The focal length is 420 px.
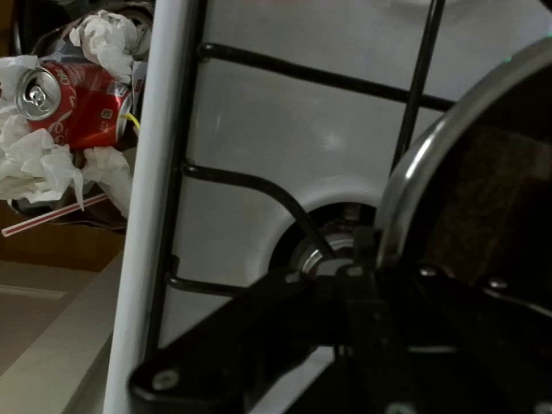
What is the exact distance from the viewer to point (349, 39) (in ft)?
0.82

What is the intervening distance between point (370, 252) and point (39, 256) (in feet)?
4.04

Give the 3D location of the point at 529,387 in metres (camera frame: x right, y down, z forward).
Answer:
(0.045, 0.032, 0.072)

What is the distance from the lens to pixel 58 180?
456 millimetres

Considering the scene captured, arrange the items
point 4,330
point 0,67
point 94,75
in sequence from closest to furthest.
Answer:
1. point 0,67
2. point 94,75
3. point 4,330

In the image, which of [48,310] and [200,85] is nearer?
[200,85]

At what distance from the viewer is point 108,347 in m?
0.59

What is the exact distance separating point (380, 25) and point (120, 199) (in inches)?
14.70

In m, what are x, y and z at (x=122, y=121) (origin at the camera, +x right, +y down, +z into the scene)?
(-0.172, -0.096, 0.484)

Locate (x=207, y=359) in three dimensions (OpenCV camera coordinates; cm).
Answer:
(-1.5, 3.3, 9.1)

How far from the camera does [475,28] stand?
0.25 metres

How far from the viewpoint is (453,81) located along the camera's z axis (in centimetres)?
25.6

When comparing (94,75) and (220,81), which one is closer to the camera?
(220,81)

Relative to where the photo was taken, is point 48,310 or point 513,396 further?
point 48,310

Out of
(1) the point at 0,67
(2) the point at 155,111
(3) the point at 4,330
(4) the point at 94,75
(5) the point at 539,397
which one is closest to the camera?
(5) the point at 539,397

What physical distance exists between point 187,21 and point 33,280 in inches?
41.13

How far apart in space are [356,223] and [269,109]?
9.4cm

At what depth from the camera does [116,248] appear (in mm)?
1171

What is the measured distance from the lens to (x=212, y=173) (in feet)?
0.71

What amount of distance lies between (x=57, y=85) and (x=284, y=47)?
0.28m

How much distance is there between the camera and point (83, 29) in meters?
0.46

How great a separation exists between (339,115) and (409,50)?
5.8 centimetres

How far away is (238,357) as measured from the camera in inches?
3.71
